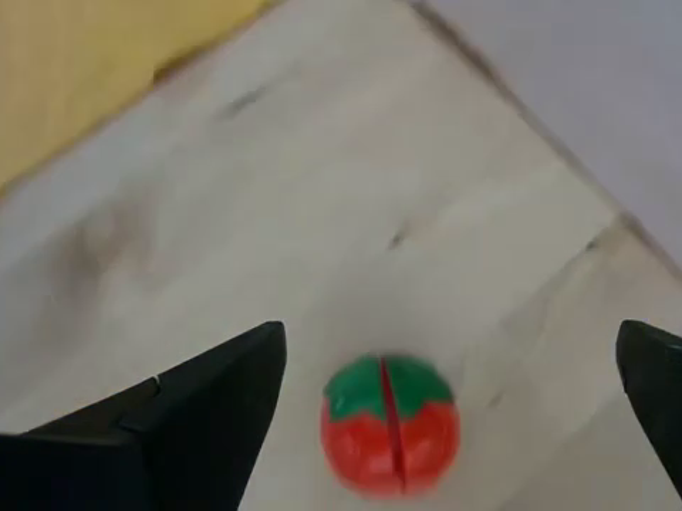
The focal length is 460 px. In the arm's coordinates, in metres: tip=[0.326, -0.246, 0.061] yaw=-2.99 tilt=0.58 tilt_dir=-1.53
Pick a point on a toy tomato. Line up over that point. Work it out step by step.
Toy tomato: at (390, 416)
Where the gripper would land: (417, 347)
Gap right in the picture ≈ -0.010 m
Gap up in the picture ≈ -0.020 m
Picture right, in the arm's axes = (cos(yaw), sin(yaw)) = (cos(-2.99), sin(-2.99)) = (-0.989, -0.151)
Picture up, in the arm's axes = (-sin(yaw), cos(yaw)) = (0.151, -0.989)
Move = gap right * picture right + gap up * picture up = -0.010 * (-0.989, -0.151) + (-0.020) * (0.151, -0.989) = (0.007, 0.021) m
Goal = tip + move = (0.326, -0.246) + (0.007, 0.021) = (0.333, -0.225) m
Length of the move = sqrt(0.007^2 + 0.021^2) = 0.022 m
Already lined up (within 0.02 m)? 0.022 >= 0.02, so no
